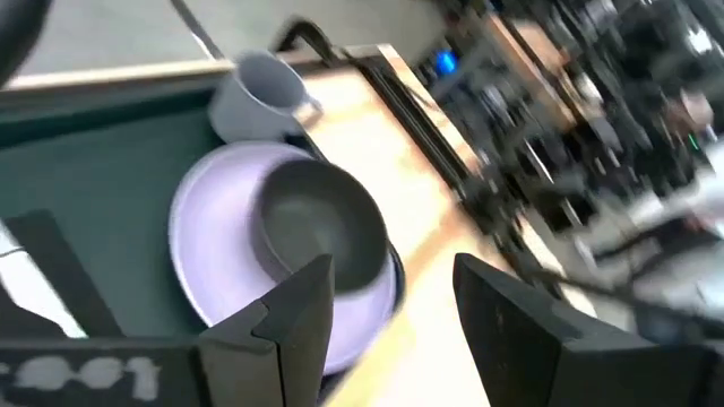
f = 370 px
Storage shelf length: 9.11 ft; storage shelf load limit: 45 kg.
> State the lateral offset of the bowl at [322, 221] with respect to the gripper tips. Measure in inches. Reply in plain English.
2.3 in to the left, approximately.
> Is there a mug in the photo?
Yes, there is.
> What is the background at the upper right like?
A blurry, cluttered area with dark equipment.
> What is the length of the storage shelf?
The storage shelf is 9.11 ft long.
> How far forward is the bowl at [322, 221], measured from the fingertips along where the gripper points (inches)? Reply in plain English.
About 11.5 in along the axis.
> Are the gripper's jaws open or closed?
The gripper's jaws are open.
